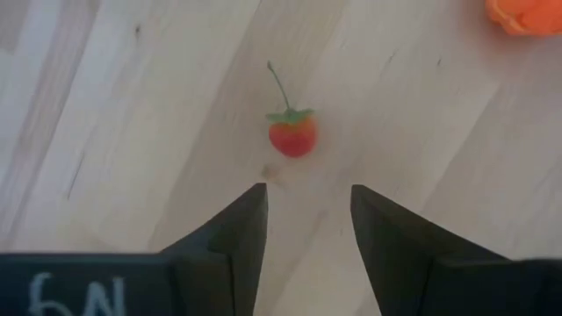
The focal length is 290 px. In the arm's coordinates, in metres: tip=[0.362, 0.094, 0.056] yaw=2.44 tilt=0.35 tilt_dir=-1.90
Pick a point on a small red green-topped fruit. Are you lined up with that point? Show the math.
Small red green-topped fruit: at (293, 130)
Spot straight below the gripper: (311, 182)
Error right in the picture ≈ -0.010 m
Error up in the picture ≈ 0.031 m
Picture right, in the arm's axes = (cos(yaw), sin(yaw)) = (cos(2.44), sin(2.44)) = (-0.764, 0.645)
Picture up, in the arm's axes = (-sin(yaw), cos(yaw)) = (-0.645, -0.764)
Move = error right * picture right + error up * picture up = -0.010 * (-0.764, 0.645) + 0.031 * (-0.645, -0.764) = (-0.012, -0.030) m
Target = tip + move = (0.362, 0.094) + (-0.012, -0.030) = (0.350, 0.064) m
Length of the move = sqrt((-0.012)^2 + (-0.030)^2) = 0.032 m
Lined up (within 0.02 m)? 0.032 >= 0.02, so no
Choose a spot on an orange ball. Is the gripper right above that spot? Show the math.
Orange ball: at (528, 17)
Spot straight below the gripper: (311, 182)
Error right in the picture ≈ 0.102 m
Error up in the picture ≈ 0.085 m
Picture right, in the arm's axes = (cos(yaw), sin(yaw)) = (cos(2.44), sin(2.44)) = (-0.764, 0.645)
Picture up, in the arm's axes = (-sin(yaw), cos(yaw)) = (-0.645, -0.764)
Move = error right * picture right + error up * picture up = 0.102 * (-0.764, 0.645) + 0.085 * (-0.645, -0.764) = (-0.133, 0.001) m
Target = tip + move = (0.362, 0.094) + (-0.133, 0.001) = (0.229, 0.095) m
Length of the move = sqrt((-0.133)^2 + 0.001^2) = 0.133 m
Lined up (within 0.02 m)? 0.133 >= 0.02, so no
